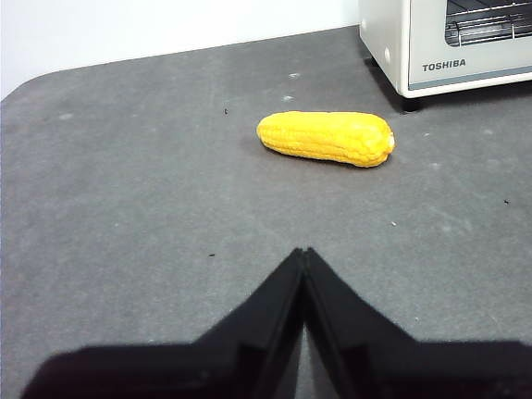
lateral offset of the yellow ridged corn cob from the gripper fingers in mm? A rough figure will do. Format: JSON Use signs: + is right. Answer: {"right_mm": 44}
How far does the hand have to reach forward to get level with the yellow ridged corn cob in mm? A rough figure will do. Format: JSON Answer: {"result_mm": 226}
